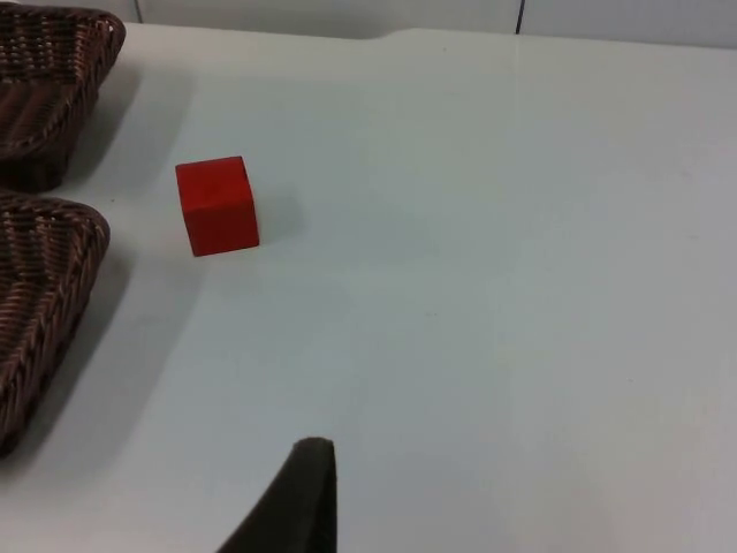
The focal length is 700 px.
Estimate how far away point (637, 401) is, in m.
0.44
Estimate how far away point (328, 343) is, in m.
0.47
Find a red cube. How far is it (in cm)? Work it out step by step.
Location: (215, 196)
Opposite edges: (210, 160), (226, 251)
Size in pixels = sqrt((226 - 210)**2 + (251 - 160)**2) = 92 px
Physical size ~ 6.7 cm
Depth = focal length * physical size / size in pixels = 700 * 6.7 / 92 = 51.0 cm
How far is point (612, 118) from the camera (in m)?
0.63
